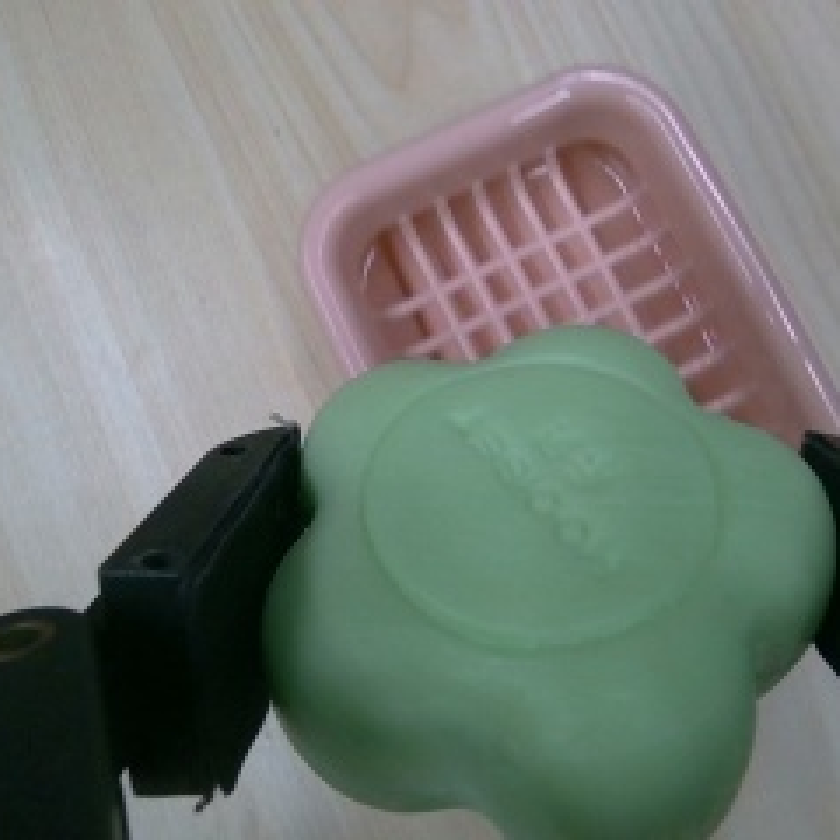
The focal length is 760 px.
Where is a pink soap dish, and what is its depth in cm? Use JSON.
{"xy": [547, 218], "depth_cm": 17.7}
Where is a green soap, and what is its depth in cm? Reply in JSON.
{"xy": [551, 586], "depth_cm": 6.8}
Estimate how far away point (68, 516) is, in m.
0.180
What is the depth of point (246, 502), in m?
0.073
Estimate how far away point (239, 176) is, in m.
0.188
